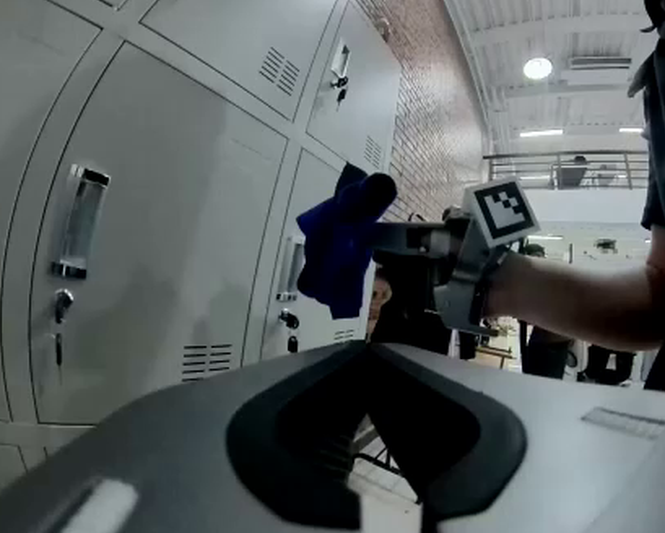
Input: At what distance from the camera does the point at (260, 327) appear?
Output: 14.6 inches
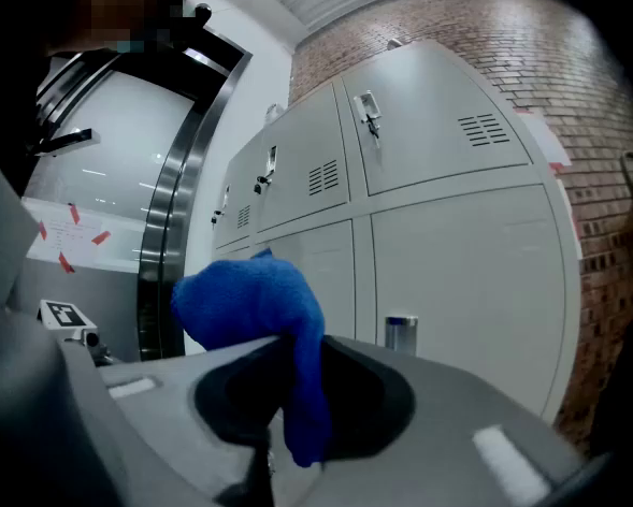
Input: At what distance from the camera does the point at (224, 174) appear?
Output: 26.6 inches
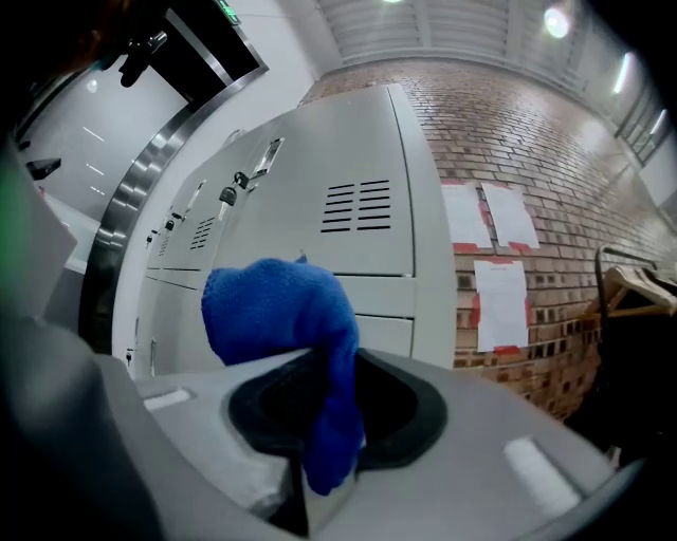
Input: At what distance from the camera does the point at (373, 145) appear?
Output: 6.9 inches
